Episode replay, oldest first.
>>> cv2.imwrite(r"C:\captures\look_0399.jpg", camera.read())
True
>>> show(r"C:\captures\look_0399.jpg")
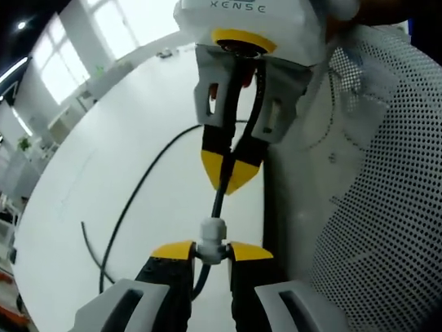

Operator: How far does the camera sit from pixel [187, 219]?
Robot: 9.8 in
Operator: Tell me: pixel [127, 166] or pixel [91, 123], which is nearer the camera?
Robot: pixel [127, 166]
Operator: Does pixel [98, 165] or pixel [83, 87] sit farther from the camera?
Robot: pixel [83, 87]
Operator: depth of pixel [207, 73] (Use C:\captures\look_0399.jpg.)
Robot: 4.5 in
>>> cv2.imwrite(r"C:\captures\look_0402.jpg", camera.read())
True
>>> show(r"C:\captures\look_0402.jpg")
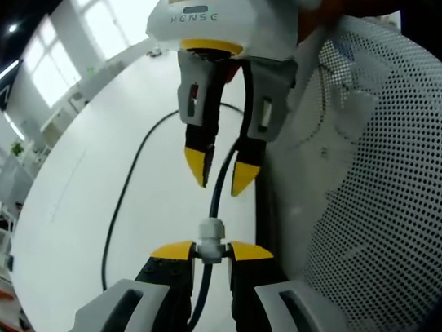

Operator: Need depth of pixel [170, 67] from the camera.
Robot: 31.1 in
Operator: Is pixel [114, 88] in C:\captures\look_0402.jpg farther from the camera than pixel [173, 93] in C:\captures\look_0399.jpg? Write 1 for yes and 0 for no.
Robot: 1
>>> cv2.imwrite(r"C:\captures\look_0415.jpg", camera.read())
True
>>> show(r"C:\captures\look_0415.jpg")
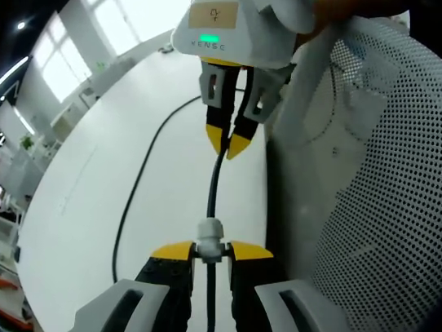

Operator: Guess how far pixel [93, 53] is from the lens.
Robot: 64.3 in
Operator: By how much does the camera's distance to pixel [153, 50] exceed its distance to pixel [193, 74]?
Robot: 46.8 in
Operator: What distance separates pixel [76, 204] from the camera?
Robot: 13.7 in
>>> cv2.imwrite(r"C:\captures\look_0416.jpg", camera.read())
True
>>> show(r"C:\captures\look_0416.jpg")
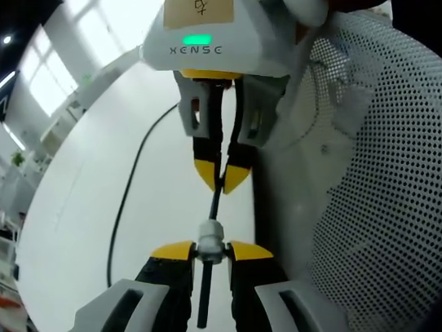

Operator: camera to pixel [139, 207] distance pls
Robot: 11.4 in
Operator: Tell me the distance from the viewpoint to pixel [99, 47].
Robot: 59.0 in
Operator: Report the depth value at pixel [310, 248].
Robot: 7.0 in
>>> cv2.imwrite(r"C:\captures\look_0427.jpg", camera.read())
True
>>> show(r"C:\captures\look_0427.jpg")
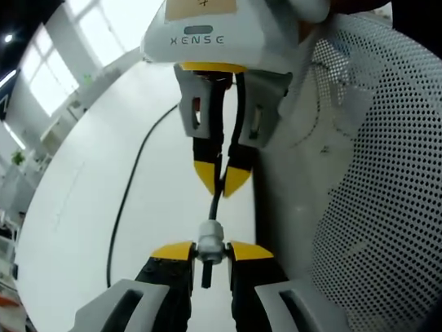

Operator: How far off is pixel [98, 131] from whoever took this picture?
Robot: 23.4 in
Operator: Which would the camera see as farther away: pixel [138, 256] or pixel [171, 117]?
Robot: pixel [171, 117]
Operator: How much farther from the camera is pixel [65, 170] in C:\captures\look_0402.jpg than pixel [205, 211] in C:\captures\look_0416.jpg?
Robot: 7.9 in
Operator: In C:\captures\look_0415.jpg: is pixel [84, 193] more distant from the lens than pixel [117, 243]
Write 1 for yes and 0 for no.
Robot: 1
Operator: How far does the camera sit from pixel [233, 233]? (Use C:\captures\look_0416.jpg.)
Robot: 8.6 in
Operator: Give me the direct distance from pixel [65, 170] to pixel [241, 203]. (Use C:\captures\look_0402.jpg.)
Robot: 25.4 in
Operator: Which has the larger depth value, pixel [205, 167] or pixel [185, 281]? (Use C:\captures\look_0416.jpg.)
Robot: pixel [205, 167]
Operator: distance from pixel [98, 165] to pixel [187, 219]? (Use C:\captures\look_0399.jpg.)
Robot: 14.5 in
